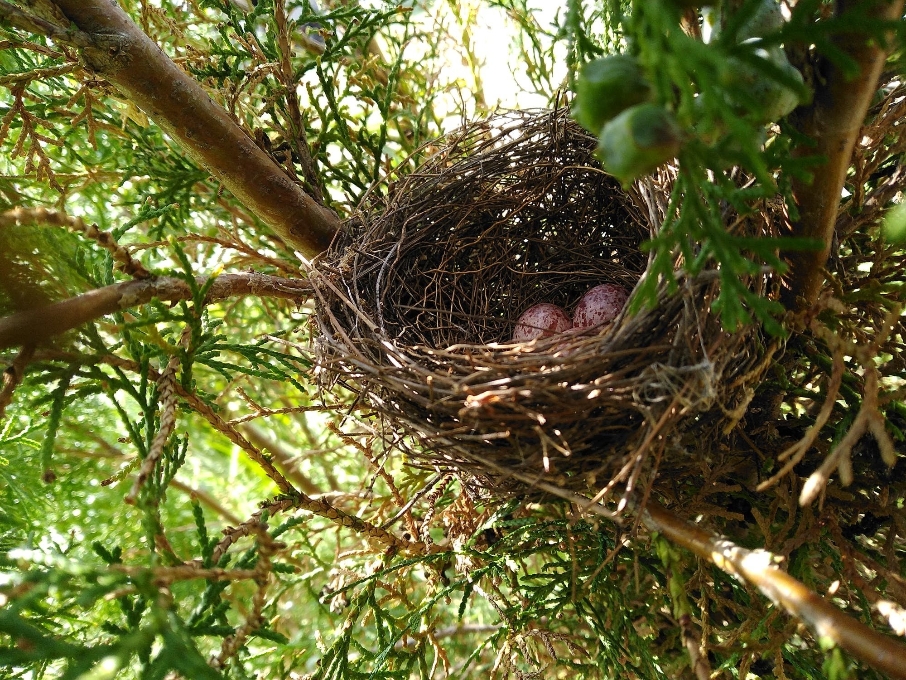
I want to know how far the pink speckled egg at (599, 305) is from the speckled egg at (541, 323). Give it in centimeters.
2.2 cm

